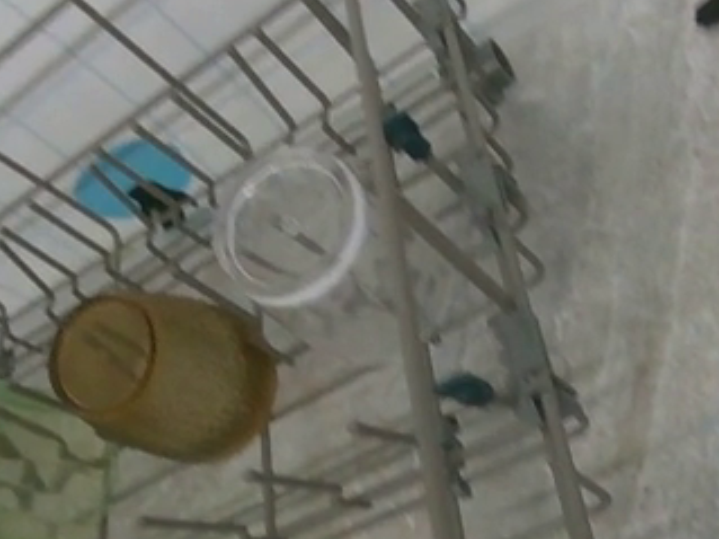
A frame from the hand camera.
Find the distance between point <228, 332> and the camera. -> About 37.9 centimeters from the camera.
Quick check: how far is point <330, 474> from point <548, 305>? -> They're about 12.9 centimeters apart.
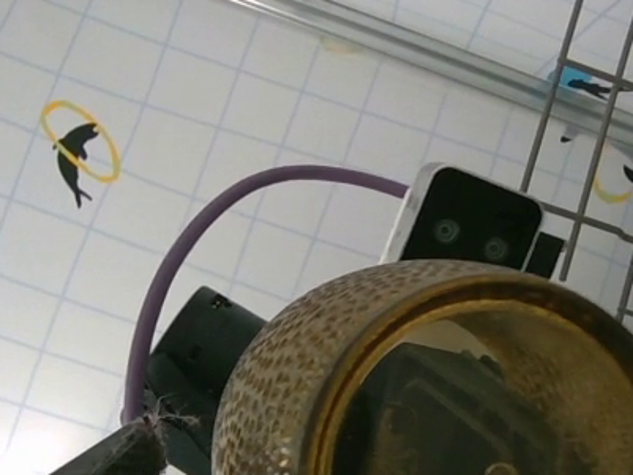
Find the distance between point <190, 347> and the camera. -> About 25.3 centimeters from the camera.
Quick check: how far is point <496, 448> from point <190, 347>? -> They're about 17.6 centimeters apart.
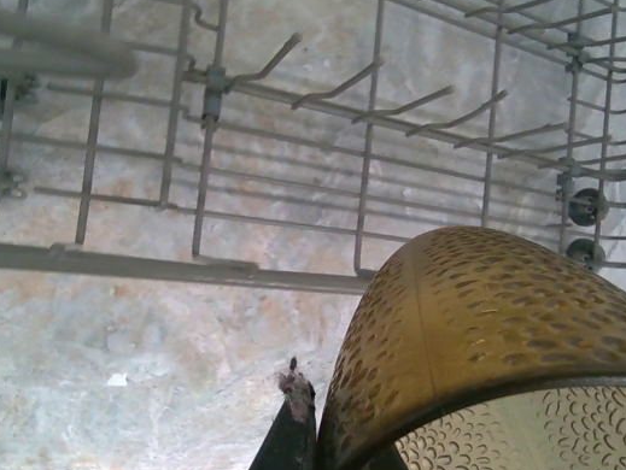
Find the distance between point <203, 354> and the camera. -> About 31.2 centimeters from the camera.
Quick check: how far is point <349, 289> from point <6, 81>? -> They're about 25.2 centimeters apart.
